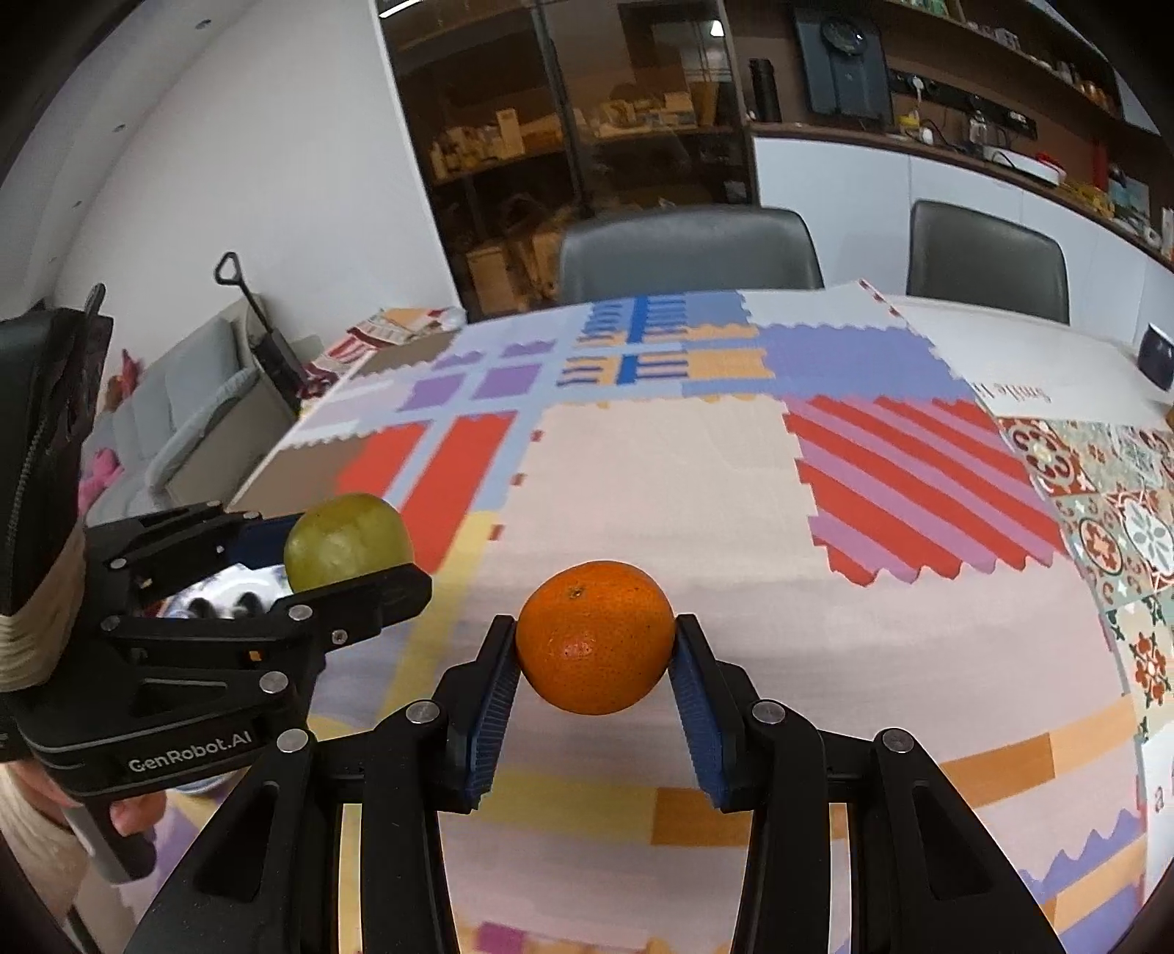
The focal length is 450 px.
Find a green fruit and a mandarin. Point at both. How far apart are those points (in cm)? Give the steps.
Green fruit: at (347, 540), depth: about 13.2 cm
Mandarin: at (595, 635), depth: about 9.6 cm
Difference in the image plane: about 8.2 cm
Depth difference = 13.2 - 9.6 = 3.6 cm
Distance = sqrt(difference in the image plane^2 + depth difference^2) = sqrt(8.2^2 + 3.6^2) = 9.0 cm
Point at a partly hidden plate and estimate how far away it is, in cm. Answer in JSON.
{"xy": [221, 595], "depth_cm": 27.5}
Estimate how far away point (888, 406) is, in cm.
29.9
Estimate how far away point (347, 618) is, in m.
0.113
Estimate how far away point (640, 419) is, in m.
0.338
